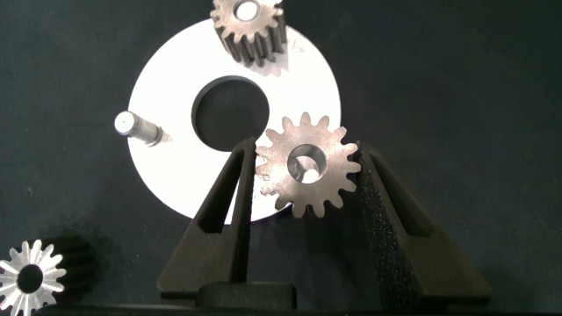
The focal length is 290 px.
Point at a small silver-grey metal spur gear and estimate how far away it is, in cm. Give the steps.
Position in the image: (307, 185)
Edges: (308, 114), (308, 204)
Apparent size = 204 - 114 = 90 px
Physical size ≈ 3.6 cm
Depth = focal length · physical size / apparent size = 290 · 3.6 / 90 = 11.6 cm
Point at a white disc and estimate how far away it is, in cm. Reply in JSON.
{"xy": [191, 64], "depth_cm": 19.1}
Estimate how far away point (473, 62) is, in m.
0.181
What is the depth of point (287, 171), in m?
0.110
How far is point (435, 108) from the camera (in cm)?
17.8
